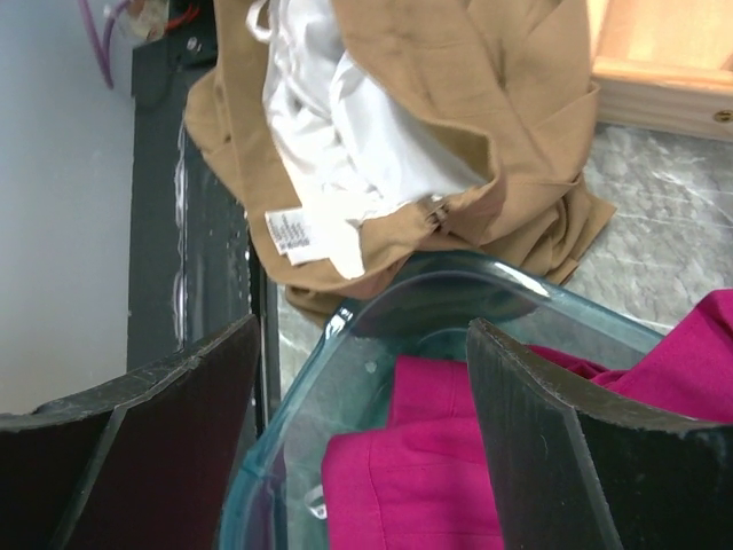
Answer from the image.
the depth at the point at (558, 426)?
7.5 centimetres
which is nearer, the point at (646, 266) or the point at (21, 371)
the point at (646, 266)
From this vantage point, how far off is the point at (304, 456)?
33.1 centimetres
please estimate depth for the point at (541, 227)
28.3 centimetres
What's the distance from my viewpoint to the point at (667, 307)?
30.6 centimetres
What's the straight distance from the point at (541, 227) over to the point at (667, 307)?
11.1 centimetres
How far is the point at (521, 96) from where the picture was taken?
31.2 centimetres
